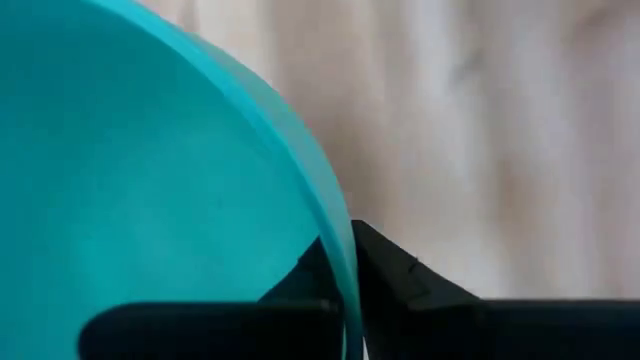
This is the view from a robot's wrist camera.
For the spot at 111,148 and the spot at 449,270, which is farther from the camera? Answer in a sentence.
The spot at 449,270 is the farther one.
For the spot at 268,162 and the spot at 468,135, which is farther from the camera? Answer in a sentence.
The spot at 468,135 is the farther one.
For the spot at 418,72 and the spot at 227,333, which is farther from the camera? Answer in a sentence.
The spot at 418,72 is the farther one.
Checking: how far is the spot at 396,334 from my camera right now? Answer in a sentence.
The depth is 6.2 centimeters.
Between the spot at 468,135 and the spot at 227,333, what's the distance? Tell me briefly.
Roughly 15.5 centimeters.
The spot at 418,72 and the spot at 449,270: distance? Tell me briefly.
About 10.3 centimeters apart.
